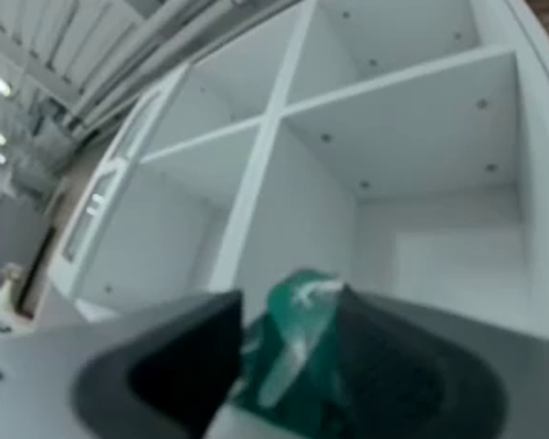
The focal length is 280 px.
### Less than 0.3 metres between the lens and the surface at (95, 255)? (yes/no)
No.

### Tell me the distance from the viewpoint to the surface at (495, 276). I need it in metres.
About 0.317 metres.

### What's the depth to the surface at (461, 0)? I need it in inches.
Looks like 13.3 inches.

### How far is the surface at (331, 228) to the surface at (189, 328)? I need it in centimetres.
That's roughly 34.6 centimetres.

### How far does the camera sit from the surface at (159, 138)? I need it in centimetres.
It's about 63.0 centimetres away.

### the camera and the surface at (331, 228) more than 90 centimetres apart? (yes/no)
No.

